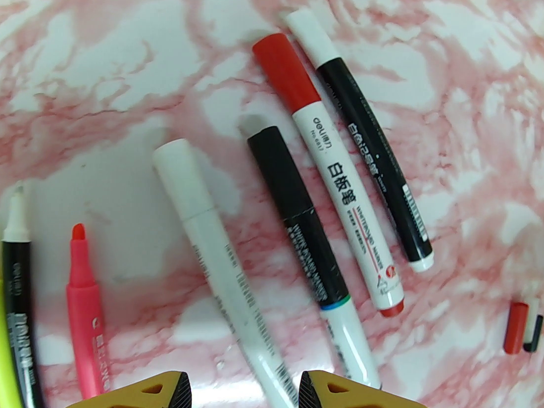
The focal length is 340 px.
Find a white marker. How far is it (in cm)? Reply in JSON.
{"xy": [179, 172], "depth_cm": 13.2}
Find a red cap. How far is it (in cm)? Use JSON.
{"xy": [273, 52], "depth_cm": 13.7}
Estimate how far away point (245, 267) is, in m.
0.15
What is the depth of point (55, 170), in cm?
13.3
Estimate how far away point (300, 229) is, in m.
0.14
